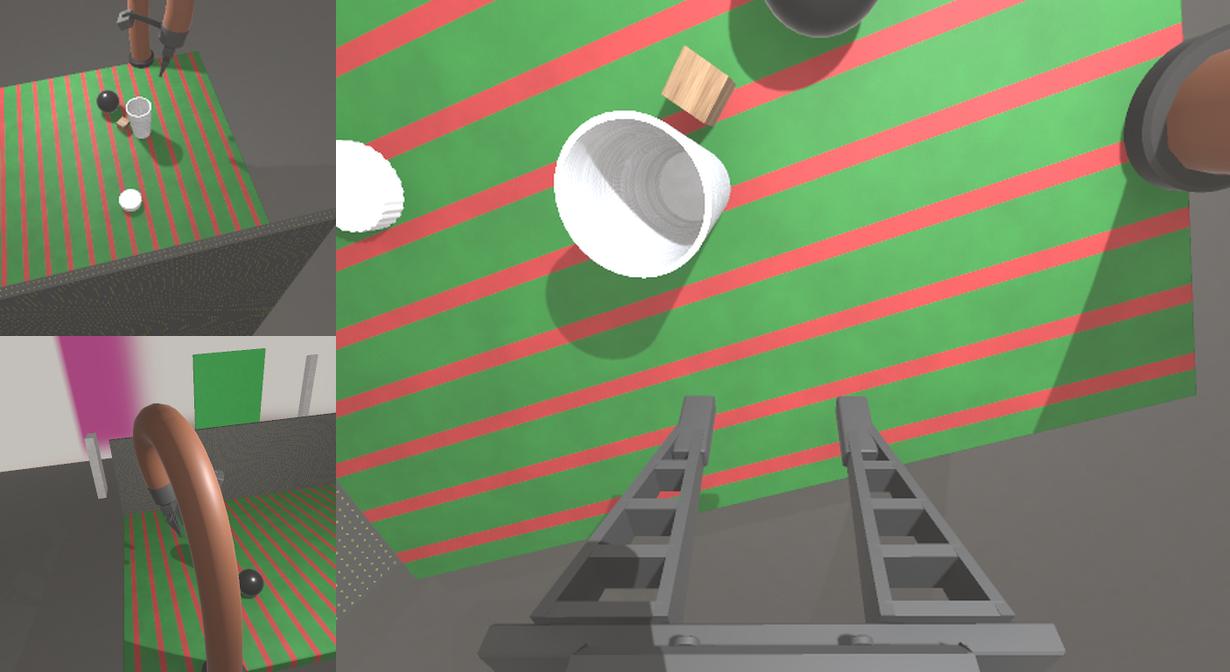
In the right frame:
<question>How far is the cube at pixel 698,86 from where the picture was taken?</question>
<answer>26.5 cm from the camera.</answer>
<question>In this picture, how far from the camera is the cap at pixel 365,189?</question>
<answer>Its depth is about 31.2 cm.</answer>
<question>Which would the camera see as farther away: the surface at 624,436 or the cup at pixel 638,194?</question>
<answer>That's the surface at 624,436.</answer>
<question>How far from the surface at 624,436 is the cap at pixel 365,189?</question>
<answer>Just about 25.2 cm.</answer>
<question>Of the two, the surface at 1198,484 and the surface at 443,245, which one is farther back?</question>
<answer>The surface at 1198,484.</answer>
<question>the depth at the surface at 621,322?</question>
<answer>Close to 35.3 cm.</answer>
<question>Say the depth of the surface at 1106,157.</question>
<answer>The depth is 29.2 cm.</answer>
